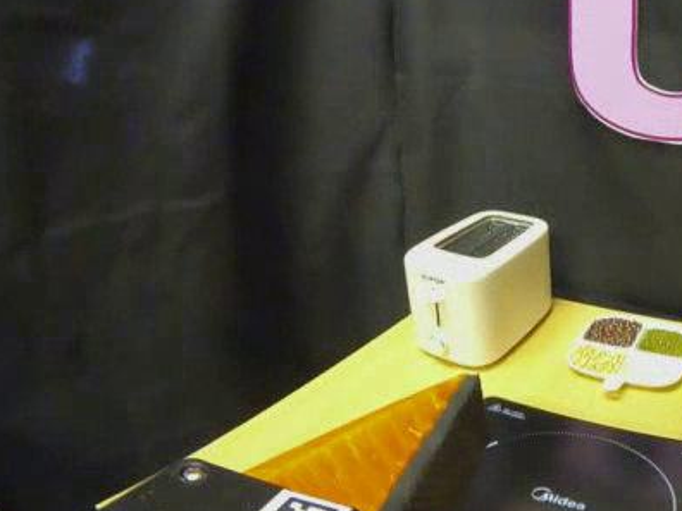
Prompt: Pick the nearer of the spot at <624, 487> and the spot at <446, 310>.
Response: spot at <624, 487>

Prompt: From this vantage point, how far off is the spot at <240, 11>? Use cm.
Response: 71.6

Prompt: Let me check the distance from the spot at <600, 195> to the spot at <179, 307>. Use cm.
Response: 64.2

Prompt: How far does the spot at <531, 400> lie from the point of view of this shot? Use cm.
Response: 60.5

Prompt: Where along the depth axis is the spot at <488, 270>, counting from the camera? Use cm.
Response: 62.3

